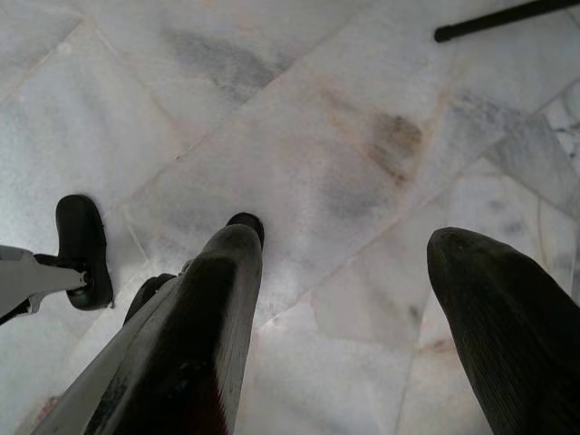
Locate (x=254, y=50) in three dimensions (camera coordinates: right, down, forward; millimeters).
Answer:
(-64, -280, 618)

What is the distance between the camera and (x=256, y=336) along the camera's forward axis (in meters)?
0.65

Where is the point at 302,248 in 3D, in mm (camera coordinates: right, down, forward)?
(18, 60, 638)

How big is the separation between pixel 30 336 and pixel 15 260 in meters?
0.30

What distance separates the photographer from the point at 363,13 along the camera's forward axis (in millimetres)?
619

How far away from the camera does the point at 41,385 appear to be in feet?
2.12

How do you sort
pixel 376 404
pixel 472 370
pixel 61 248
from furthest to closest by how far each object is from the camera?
pixel 376 404
pixel 61 248
pixel 472 370

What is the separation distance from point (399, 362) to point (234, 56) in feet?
2.01

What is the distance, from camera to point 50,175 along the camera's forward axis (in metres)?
0.62

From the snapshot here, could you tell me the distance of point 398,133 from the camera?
631 millimetres

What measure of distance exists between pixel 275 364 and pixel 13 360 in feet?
1.53

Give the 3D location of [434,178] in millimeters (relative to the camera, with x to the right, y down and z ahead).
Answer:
(250, -64, 638)

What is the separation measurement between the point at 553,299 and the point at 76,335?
74.5 cm

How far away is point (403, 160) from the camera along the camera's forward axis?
2.081 feet

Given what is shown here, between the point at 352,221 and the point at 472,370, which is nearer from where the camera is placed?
the point at 472,370

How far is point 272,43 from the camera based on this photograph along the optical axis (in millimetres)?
619

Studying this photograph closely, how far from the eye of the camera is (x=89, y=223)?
60.1 cm

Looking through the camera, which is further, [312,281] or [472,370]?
[312,281]

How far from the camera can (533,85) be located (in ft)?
2.09

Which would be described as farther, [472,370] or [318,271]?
[318,271]

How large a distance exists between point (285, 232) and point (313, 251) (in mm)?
58

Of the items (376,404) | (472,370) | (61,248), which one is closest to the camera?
(472,370)

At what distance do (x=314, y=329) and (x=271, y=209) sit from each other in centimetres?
22.6
